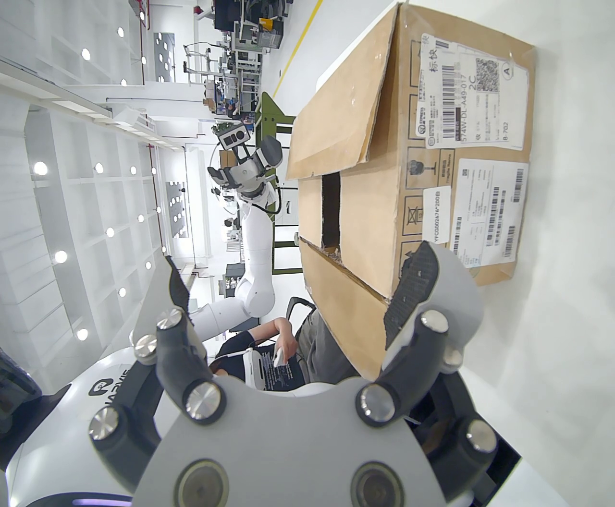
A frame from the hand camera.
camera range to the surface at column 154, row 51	17.7 feet
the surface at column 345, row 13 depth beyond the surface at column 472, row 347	4.8 feet
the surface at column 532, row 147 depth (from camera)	0.7 feet
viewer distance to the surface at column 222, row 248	22.3 feet
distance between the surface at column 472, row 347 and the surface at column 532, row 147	0.8 feet
